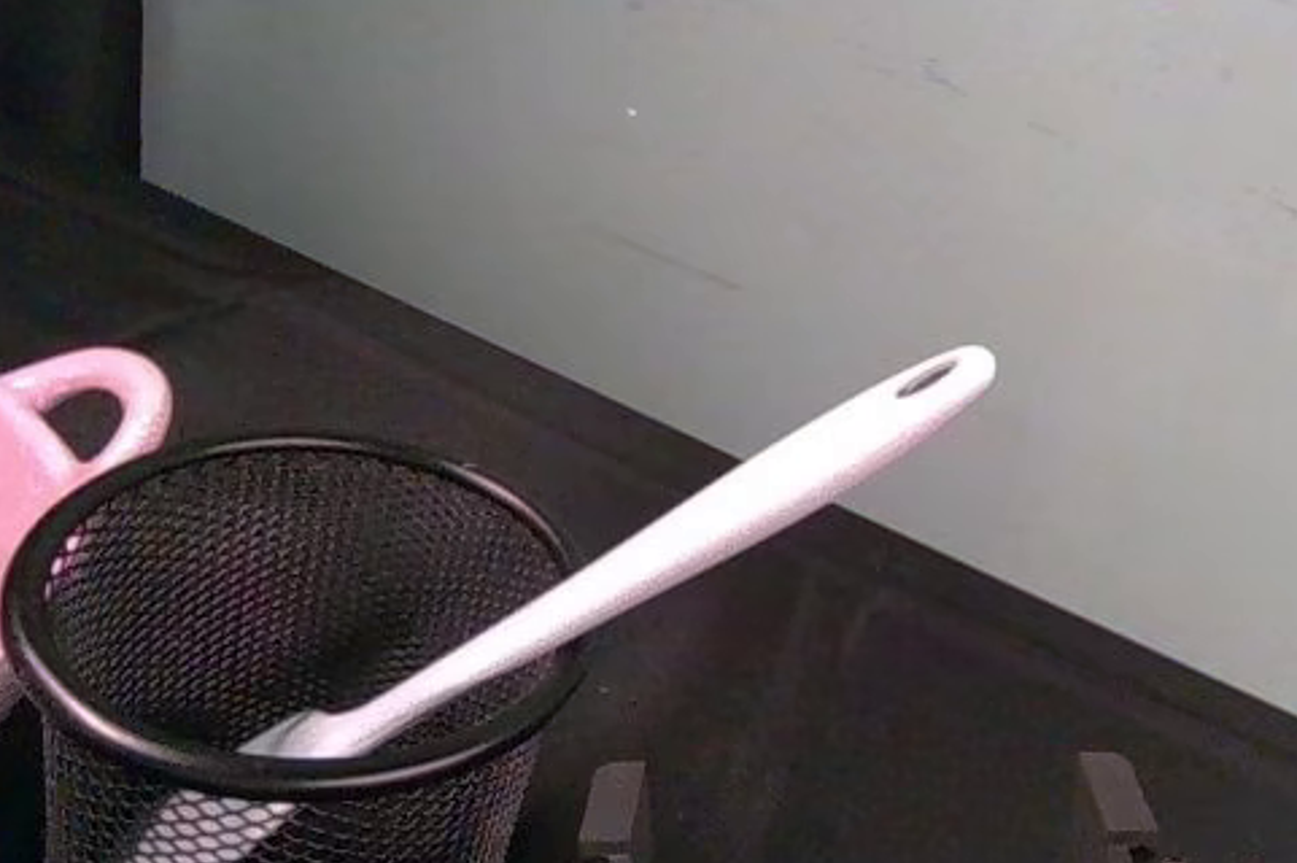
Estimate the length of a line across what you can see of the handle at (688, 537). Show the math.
True size ≈ 13.0 cm
Opposite edges: (345, 736), (994, 361)
Apparent size = sqrt((994 - 345)^2 + (736 - 361)^2) = 750 px
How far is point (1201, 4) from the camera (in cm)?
60.9
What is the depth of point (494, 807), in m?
0.184
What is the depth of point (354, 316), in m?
0.448
